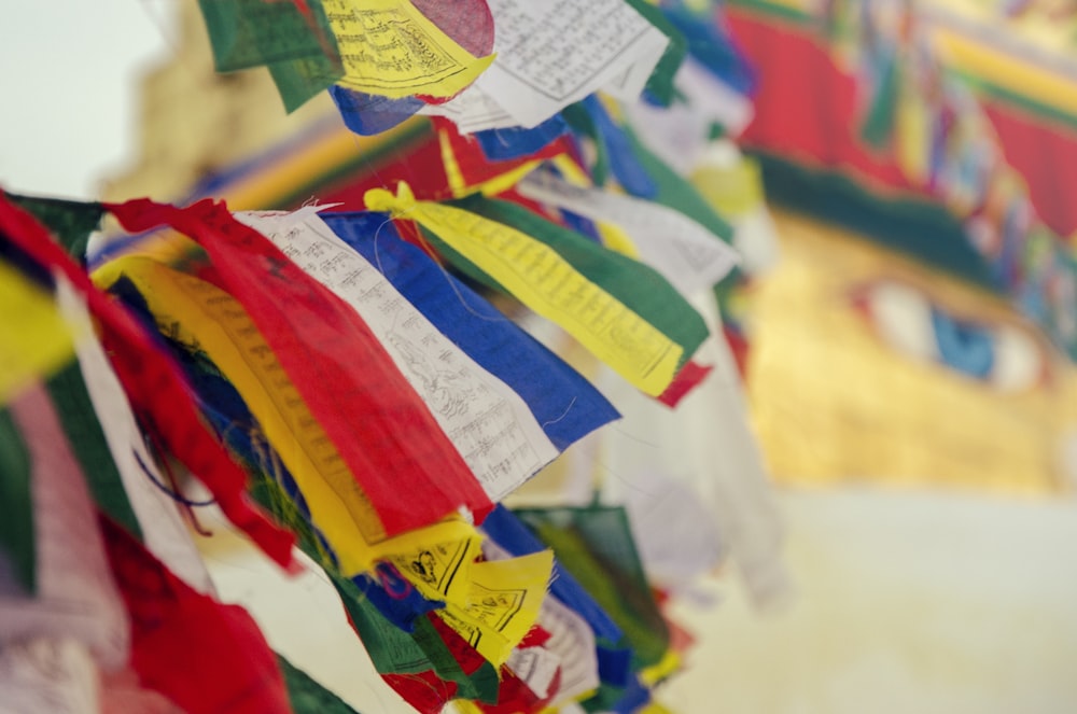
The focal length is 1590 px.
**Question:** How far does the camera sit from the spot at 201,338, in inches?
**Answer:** ~36.8 in

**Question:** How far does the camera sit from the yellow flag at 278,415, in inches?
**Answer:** ~35.9 in

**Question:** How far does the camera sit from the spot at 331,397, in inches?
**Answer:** ~35.2 in

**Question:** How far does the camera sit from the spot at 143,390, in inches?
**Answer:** ~38.6 in

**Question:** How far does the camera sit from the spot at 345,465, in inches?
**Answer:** ~35.2 in

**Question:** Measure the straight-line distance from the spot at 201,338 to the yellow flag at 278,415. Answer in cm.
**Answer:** ~7.0 cm

